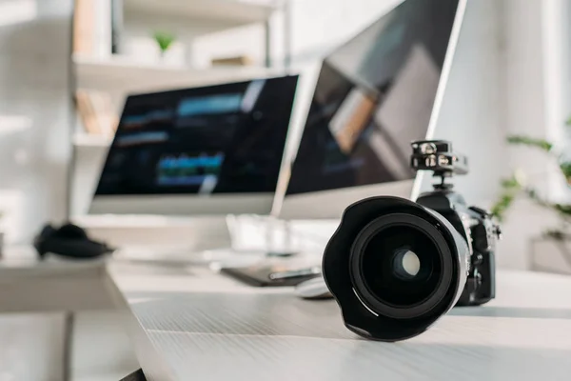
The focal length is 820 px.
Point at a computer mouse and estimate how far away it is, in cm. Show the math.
Pixel: (313, 290)
Edge pixels: (295, 289), (328, 290)
Span in pixels = sqrt((328 - 295)^2 + (290 - 289)^2) = 33 px
True span: about 5.3 cm
Distance from the camera = focal length * true span / span in pixels = 820 * 5.3 / 33 = 131.7 cm
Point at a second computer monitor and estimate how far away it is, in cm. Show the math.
Pixel: (198, 150)
Edge pixels: (97, 187), (289, 116)
Span in pixels = sqrt((289 - 97)^2 + (187 - 116)^2) = 205 px
True span: about 56.7 cm
Distance from the camera = focal length * true span / span in pixels = 820 * 56.7 / 205 = 226.8 cm
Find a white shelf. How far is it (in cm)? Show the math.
Pixel: (153, 75)
Edge pixels: (77, 73), (271, 73)
Span in pixels = 271 - 77 = 194 px
True span: about 72.6 cm
Distance from the camera = focal length * true span / span in pixels = 820 * 72.6 / 194 = 306.9 cm
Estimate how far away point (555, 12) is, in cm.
356.9
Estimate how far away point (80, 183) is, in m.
3.072
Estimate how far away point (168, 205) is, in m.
2.260
